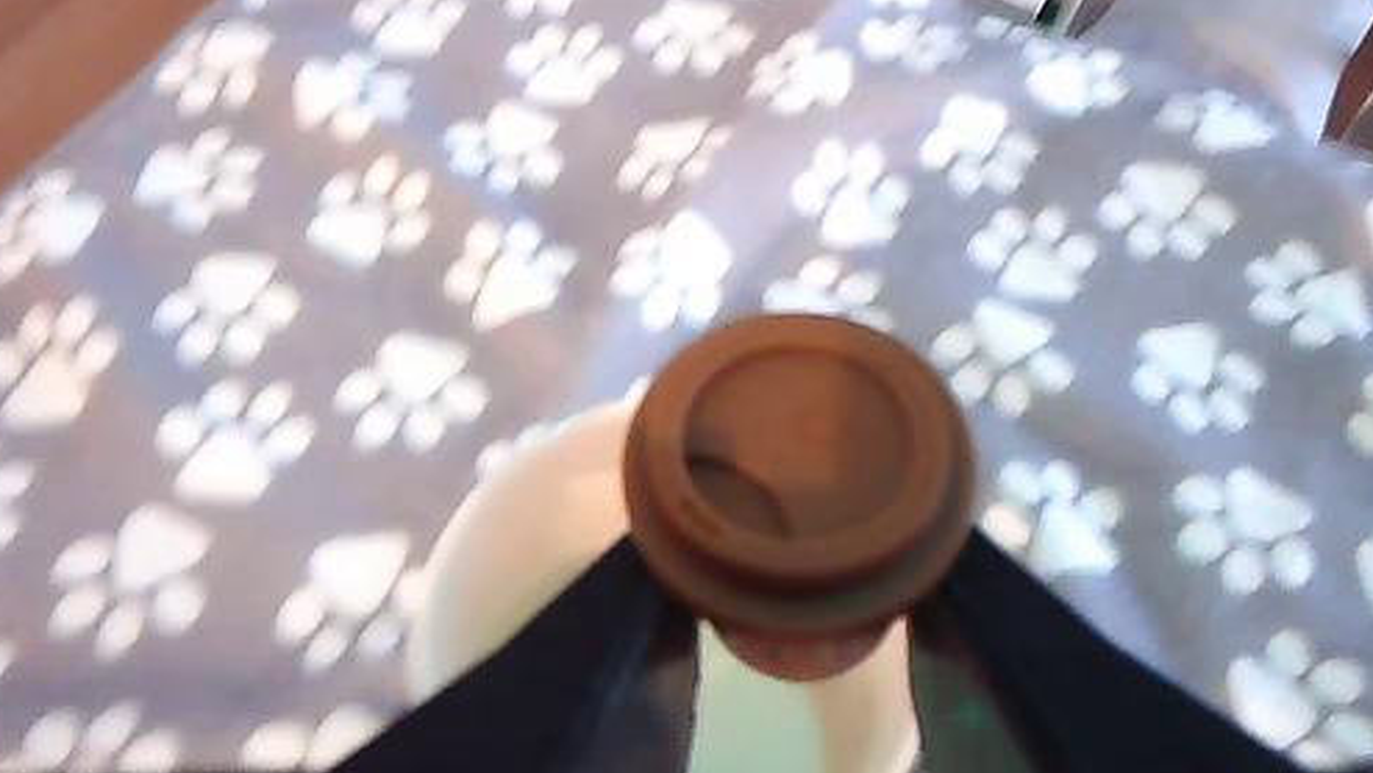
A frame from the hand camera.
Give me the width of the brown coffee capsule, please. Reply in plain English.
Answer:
Probably around 26 mm.
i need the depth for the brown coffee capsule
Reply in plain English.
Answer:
Maybe 99 mm.
